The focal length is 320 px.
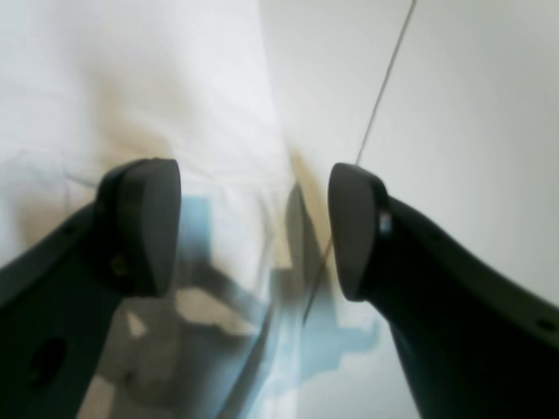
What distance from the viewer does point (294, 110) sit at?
14.9 cm

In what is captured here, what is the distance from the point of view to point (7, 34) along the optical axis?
4.63 inches

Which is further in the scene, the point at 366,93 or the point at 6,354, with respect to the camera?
the point at 366,93

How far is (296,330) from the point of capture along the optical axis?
0.157 meters

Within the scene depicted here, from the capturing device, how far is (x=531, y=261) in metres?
0.188

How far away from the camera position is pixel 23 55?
12.0cm

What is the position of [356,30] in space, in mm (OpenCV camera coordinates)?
(36, -85, 154)

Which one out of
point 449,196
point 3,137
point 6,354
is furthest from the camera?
point 449,196

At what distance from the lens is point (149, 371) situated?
14.0 cm

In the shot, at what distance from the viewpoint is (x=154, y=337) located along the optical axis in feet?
0.458

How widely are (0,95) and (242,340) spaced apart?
147 millimetres

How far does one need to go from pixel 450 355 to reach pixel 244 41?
137 mm

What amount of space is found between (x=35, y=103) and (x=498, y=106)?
0.222 metres

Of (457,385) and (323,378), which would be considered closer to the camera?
(457,385)

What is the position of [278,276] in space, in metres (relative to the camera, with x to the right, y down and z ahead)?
(-0.001, 0.031, 0.150)

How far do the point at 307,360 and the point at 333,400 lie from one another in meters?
0.026

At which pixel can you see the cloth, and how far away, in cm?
(23, 87), 12.1 cm

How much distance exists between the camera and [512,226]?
0.603ft
